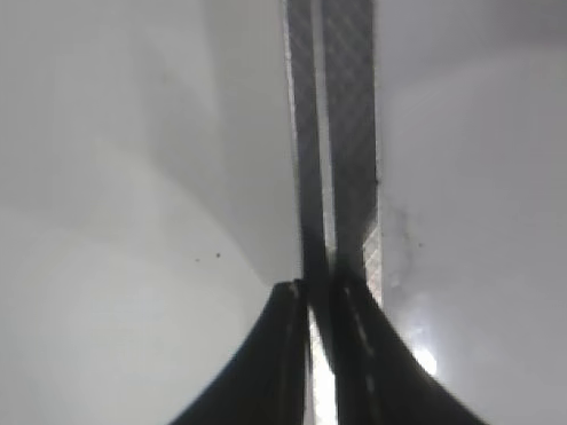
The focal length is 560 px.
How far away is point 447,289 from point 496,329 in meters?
0.021

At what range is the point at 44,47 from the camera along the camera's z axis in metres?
0.147

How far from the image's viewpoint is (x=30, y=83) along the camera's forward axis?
0.151m

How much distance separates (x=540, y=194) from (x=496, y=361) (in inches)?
2.31

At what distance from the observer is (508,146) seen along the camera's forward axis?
15.4 centimetres

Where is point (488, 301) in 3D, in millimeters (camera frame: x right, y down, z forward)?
(63, 27, 173)

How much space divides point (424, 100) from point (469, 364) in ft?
0.286

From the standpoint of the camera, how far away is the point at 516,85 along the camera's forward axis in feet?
0.481

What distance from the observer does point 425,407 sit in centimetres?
7.5

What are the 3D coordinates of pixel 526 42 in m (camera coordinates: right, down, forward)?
(0.063, -0.044, 0.142)

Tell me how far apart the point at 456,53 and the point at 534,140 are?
0.033m

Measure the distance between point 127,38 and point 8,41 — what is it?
3.1 cm

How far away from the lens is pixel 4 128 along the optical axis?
15.8cm

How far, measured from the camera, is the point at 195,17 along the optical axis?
14.1cm

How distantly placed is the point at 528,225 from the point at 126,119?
118 millimetres

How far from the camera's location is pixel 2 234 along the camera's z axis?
0.562 feet

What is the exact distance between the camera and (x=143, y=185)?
0.530 feet

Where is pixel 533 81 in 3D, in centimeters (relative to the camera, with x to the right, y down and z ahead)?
(6.6, -3.5, 14.6)
